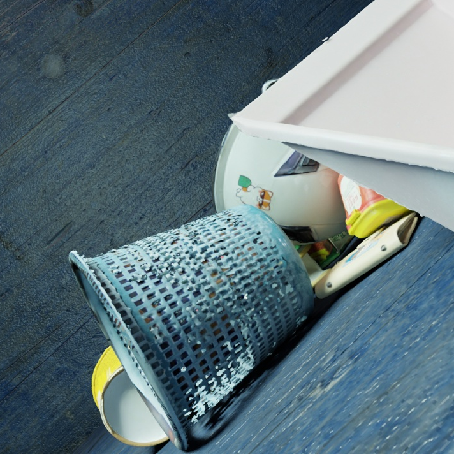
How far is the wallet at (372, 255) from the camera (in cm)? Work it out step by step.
Edges: (314, 290), (418, 220)
Physical span ≈ 13.2 cm
Span in pixels = √((418 - 314)² + (290 - 220)²) = 125 px
Focal length ≈ 590 px
Distance from the camera = focal length · physical span / span in pixels = 590 · 13.2 / 125 = 62.3 cm
